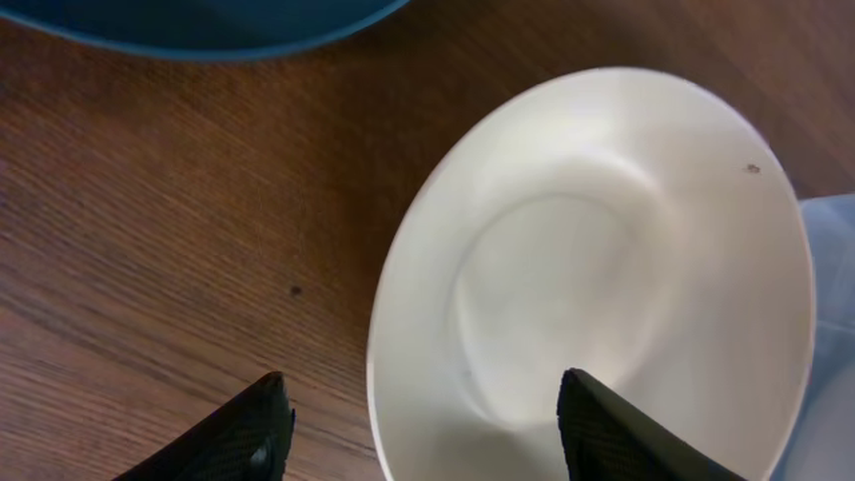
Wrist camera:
To touch the blue plate at (201,27), the robot must shift its gripper 3.2 inches left, 2.9 inches up and 4.0 inches forward.
Horizontally, the white bowl at (603,267) is offset from the gripper to the right.
